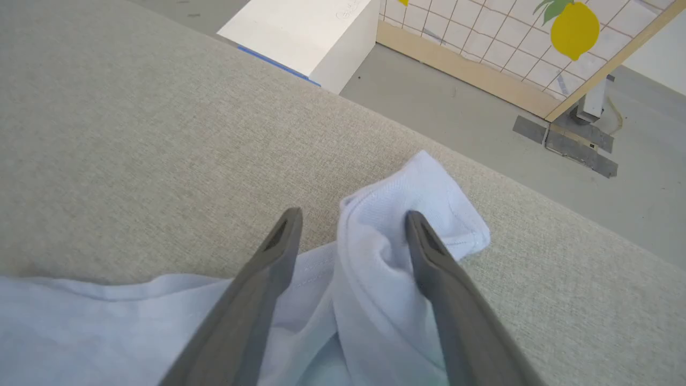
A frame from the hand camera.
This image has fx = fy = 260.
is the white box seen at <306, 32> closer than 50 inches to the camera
yes
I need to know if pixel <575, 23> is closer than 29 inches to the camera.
yes
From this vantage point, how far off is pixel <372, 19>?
23.3 inches
